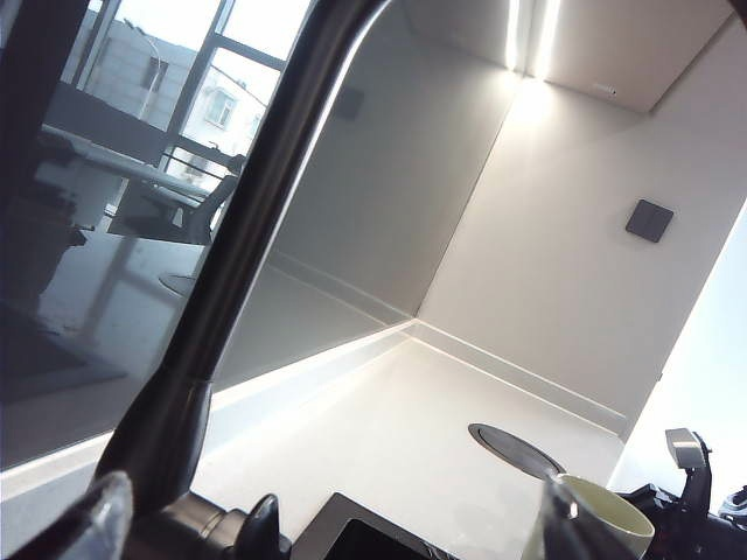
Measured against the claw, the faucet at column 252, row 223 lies left.
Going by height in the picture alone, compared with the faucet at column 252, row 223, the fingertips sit lower.
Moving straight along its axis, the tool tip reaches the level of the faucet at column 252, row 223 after 14 cm.
